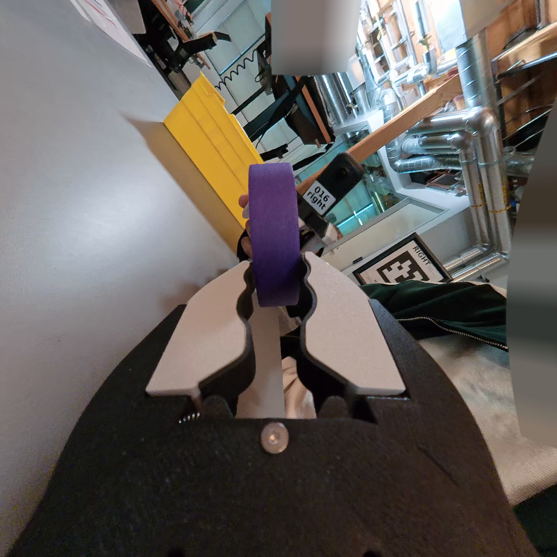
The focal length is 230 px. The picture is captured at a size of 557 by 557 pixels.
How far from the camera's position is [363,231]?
4.020 m

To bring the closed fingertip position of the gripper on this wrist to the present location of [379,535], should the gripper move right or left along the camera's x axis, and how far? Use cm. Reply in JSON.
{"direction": "right", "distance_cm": 1.8}

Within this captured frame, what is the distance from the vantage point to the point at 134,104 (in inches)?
13.35

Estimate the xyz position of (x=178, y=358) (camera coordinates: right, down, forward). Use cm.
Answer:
(-3.1, 2.4, 7.1)

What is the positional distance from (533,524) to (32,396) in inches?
14.46

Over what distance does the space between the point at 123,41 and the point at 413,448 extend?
2.386ft

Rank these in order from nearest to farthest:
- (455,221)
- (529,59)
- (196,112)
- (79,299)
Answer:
(79,299) < (196,112) < (529,59) < (455,221)

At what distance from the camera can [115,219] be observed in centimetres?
18.4

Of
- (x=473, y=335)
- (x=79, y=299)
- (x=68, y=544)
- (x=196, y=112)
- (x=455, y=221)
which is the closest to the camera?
(x=68, y=544)

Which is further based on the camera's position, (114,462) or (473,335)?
(473,335)

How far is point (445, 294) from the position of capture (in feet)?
1.312

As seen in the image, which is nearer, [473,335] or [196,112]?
[473,335]

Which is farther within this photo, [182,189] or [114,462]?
[182,189]

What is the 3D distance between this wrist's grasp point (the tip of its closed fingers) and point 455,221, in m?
3.603

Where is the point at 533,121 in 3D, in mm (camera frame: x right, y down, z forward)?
(2492, -1535, 2280)

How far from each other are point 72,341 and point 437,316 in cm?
46.1

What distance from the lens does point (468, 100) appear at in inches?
86.56

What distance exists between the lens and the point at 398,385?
0.210 ft

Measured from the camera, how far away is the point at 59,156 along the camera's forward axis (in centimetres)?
16.9

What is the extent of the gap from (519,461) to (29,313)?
406 millimetres

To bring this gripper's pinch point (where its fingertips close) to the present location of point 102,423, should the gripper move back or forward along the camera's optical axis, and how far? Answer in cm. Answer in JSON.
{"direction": "back", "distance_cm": 8.8}

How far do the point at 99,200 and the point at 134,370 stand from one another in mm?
172

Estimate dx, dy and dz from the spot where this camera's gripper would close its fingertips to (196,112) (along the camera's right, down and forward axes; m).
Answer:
(-0.137, -0.268, 0.249)

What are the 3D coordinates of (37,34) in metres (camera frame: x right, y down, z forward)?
(-0.231, -0.233, 0.223)

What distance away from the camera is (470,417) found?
0.186 feet

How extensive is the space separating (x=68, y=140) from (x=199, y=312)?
0.681 feet

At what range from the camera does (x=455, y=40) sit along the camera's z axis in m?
1.939
